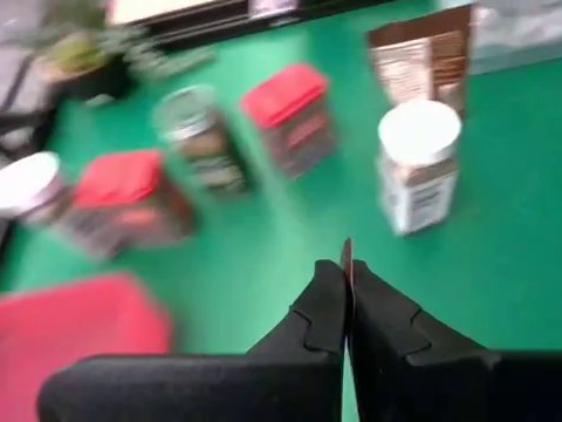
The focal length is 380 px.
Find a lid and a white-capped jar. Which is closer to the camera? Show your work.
Lid: pixel (274, 100), depth ≈ 31.9 cm
White-capped jar: pixel (420, 127), depth ≈ 24.4 cm
Comparison: 24.4 < 31.9
Answer: white-capped jar
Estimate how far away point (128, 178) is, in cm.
30.5
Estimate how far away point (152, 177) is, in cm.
30.5
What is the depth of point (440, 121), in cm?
24.1
